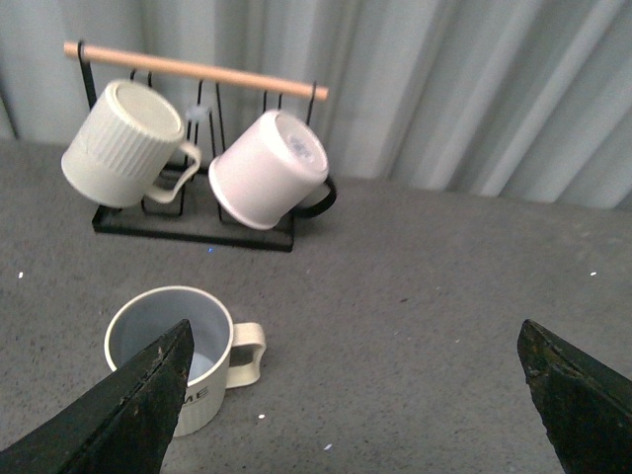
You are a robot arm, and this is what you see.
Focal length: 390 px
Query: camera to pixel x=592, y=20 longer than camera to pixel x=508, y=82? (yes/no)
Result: No
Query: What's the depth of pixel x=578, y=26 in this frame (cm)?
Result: 49.4 cm
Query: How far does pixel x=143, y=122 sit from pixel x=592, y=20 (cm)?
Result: 54.2 cm
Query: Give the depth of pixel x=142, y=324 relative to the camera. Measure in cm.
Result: 29.4 cm
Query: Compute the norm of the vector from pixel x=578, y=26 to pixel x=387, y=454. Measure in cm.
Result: 55.4 cm
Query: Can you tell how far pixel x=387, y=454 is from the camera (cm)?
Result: 33.2 cm
